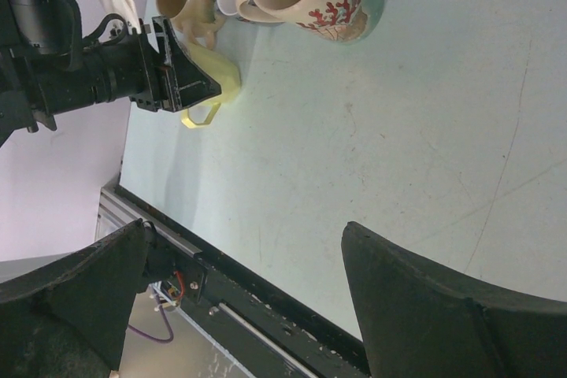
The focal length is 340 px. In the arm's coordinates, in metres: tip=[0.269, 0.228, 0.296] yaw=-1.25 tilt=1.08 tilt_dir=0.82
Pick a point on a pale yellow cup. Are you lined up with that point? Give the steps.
Pale yellow cup: at (210, 61)
Where the gripper would land if lowered straight down: (424, 203)
Gap right in the image ≈ -0.247 m
Gap up in the image ≈ 0.191 m
Image right, in the arm's axes = (cos(yaw), sin(yaw)) = (cos(-1.25), sin(-1.25)) = (0.315, -0.949)
Image up, in the arm's axes = (-sin(yaw), cos(yaw)) = (0.949, 0.315)
Move = gap right * image right + gap up * image up = -0.247 * (0.315, -0.949) + 0.191 * (0.949, 0.315) = (0.103, 0.295) m
Target = tip + move = (0.269, 0.228) + (0.103, 0.295) = (0.372, 0.523) m
Length of the move = sqrt(0.103^2 + 0.295^2) = 0.312 m
Lined up (within 0.02 m)? 0.312 >= 0.02, so no
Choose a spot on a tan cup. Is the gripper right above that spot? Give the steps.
Tan cup: at (342, 21)
Where the gripper would land if lowered straight down: (424, 203)
Gap right in the image ≈ -0.057 m
Gap up in the image ≈ 0.186 m
Image right, in the arm's axes = (cos(yaw), sin(yaw)) = (cos(-1.25), sin(-1.25)) = (0.315, -0.949)
Image up, in the arm's axes = (-sin(yaw), cos(yaw)) = (0.949, 0.315)
Move = gap right * image right + gap up * image up = -0.057 * (0.315, -0.949) + 0.186 * (0.949, 0.315) = (0.159, 0.113) m
Target = tip + move = (0.269, 0.228) + (0.159, 0.113) = (0.428, 0.341) m
Length of the move = sqrt(0.159^2 + 0.113^2) = 0.195 m
Lined up (within 0.02 m)? 0.195 >= 0.02, so no
